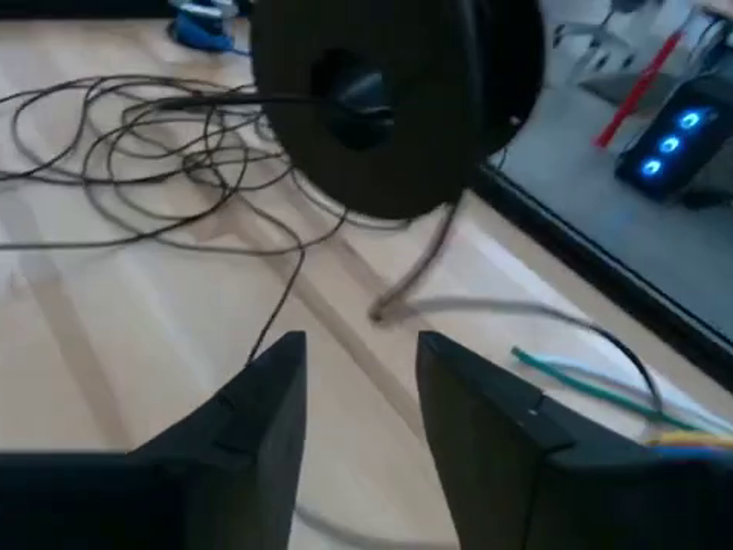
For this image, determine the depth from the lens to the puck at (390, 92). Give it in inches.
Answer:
4.4in
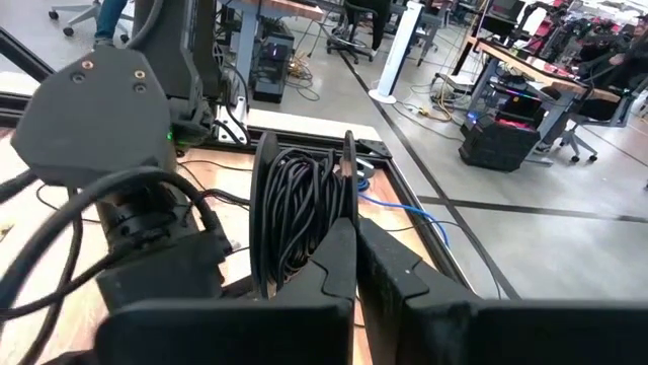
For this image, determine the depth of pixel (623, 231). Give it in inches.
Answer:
95.1in
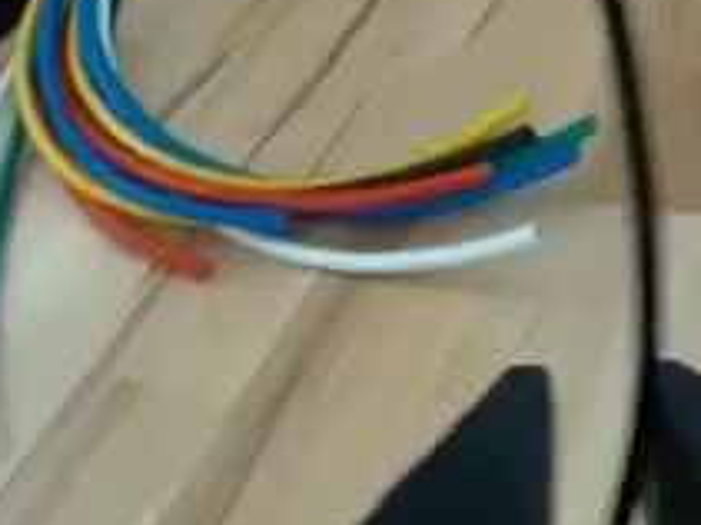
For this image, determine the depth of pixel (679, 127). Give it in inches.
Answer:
10.0in
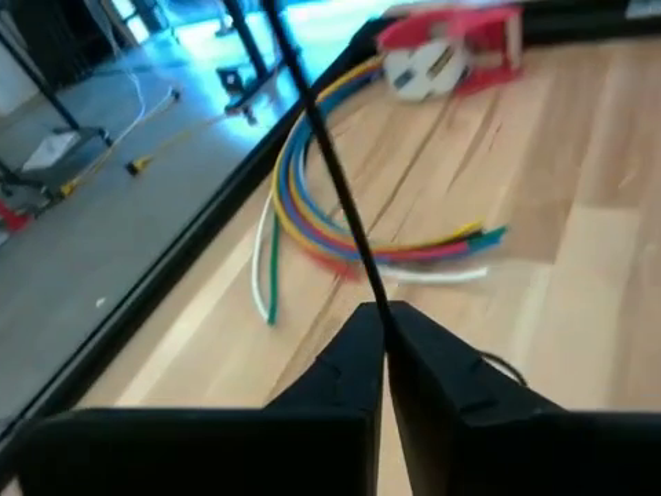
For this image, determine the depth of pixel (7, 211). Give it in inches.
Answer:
101.0in
